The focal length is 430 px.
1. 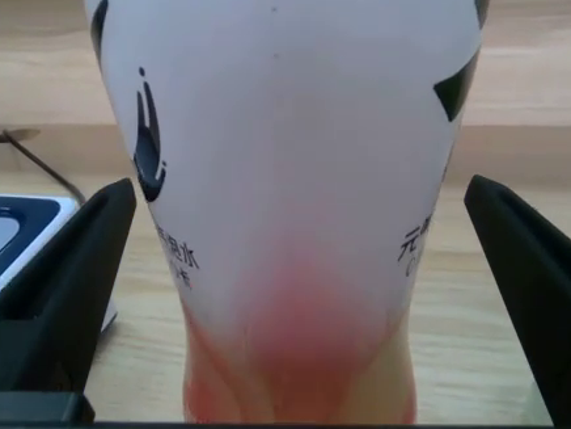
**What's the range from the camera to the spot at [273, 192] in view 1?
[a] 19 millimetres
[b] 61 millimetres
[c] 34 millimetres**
b

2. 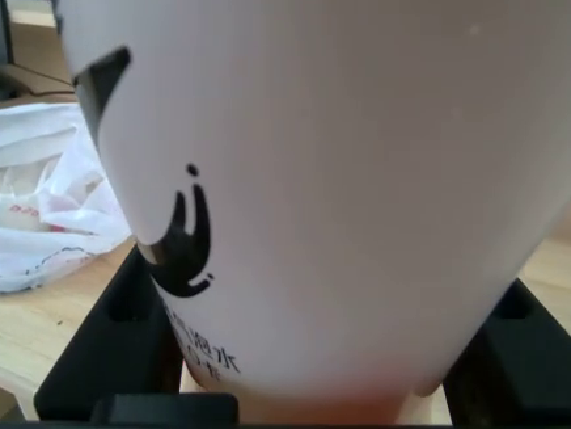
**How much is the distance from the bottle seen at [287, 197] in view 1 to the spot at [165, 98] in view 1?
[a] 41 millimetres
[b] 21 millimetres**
b

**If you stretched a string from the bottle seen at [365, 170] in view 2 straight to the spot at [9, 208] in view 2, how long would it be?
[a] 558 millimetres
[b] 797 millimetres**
a

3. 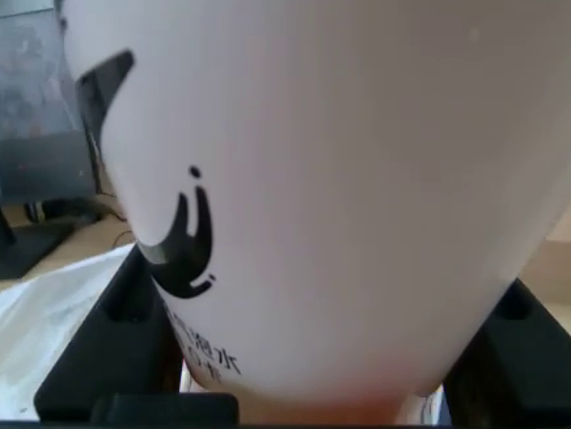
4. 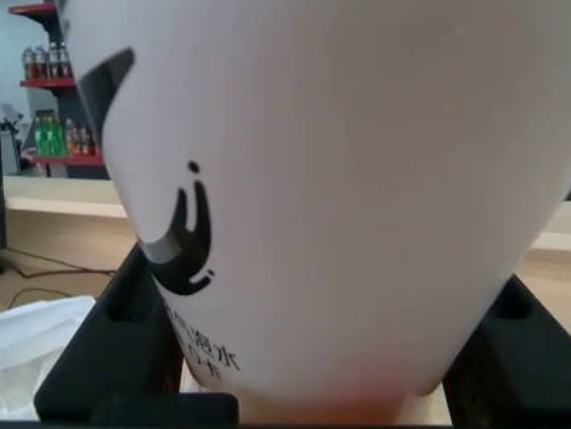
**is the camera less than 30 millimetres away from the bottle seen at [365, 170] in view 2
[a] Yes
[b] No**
b

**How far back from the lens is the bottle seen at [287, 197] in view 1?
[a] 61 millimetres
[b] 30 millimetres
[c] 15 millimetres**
a

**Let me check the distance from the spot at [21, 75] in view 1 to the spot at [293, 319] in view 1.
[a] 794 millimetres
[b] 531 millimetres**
b

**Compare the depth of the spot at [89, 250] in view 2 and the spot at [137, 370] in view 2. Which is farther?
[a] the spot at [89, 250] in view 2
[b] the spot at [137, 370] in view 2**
a

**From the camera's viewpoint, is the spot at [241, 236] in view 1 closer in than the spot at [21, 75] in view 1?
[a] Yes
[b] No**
a

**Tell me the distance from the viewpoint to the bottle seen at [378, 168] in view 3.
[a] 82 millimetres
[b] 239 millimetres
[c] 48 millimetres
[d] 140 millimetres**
c

